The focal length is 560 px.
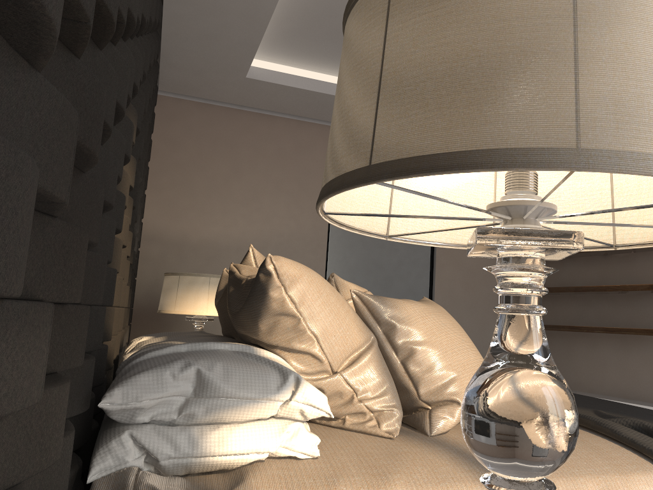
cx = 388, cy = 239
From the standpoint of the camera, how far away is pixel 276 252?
442 cm

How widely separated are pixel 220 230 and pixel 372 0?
3.95m

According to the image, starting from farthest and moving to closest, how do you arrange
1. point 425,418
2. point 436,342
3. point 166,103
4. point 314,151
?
point 314,151 → point 166,103 → point 436,342 → point 425,418

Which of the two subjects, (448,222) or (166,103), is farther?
(166,103)

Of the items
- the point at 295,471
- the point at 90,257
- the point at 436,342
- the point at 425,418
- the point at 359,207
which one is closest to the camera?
the point at 359,207

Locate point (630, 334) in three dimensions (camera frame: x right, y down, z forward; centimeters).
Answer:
(182, 71, 421)

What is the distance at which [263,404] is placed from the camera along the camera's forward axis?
116 centimetres

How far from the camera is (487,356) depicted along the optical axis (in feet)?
2.01

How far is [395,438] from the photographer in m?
1.39

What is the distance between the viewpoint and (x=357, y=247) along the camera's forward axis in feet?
15.6

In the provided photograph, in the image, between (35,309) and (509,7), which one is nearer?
(509,7)

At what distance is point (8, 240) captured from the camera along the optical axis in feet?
1.18

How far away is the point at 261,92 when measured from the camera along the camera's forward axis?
409cm

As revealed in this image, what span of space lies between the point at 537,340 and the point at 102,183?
869mm

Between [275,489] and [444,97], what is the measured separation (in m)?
0.87

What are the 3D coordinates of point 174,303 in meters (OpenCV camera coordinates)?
(-1.16, 0.35, 3.05)

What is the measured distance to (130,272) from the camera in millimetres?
2738

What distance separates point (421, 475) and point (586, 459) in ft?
1.57

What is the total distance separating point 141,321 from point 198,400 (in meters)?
3.20

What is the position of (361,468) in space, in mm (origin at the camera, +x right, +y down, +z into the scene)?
(-57, 481, 1177)

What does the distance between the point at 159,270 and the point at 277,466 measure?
3.30 metres

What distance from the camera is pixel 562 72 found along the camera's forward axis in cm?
43

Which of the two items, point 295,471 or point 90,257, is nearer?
point 90,257
